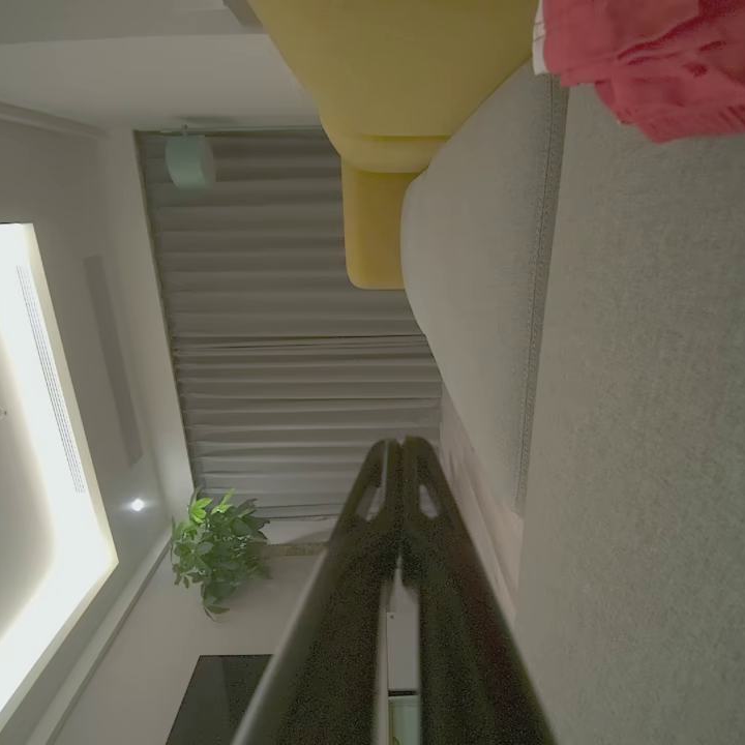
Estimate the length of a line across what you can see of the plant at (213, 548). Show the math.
Physical size: about 66.4 cm
Edge pixels: (175, 579), (256, 515)
Size in the image = sqrt((256 - 175)^2 + (579 - 515)^2) = 103 px
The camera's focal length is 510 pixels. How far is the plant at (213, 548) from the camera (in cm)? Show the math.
Depth = focal length * physical size / size in the image = 510 * 66.4 / 103 = 328.8 cm
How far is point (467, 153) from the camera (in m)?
0.755
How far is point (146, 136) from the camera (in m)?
3.316
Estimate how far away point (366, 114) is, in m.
1.094
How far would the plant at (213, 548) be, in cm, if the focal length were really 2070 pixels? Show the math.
Depth = focal length * physical size / size in the image = 2070 * 66.4 / 103 = 1334.4 cm
